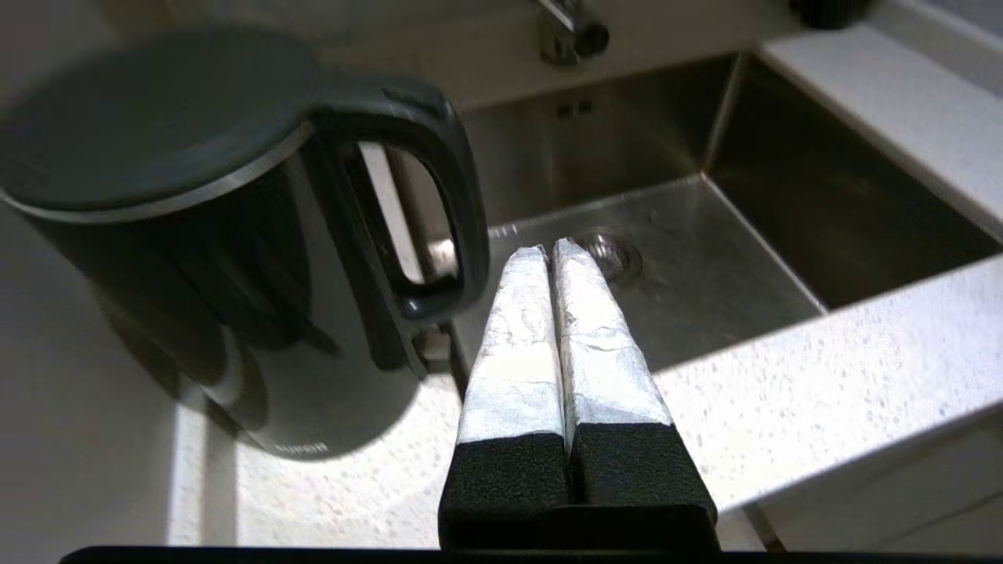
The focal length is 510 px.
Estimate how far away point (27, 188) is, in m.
0.169
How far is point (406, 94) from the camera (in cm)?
20.8
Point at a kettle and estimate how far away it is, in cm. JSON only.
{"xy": [186, 175], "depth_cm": 17.2}
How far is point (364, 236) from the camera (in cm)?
25.6
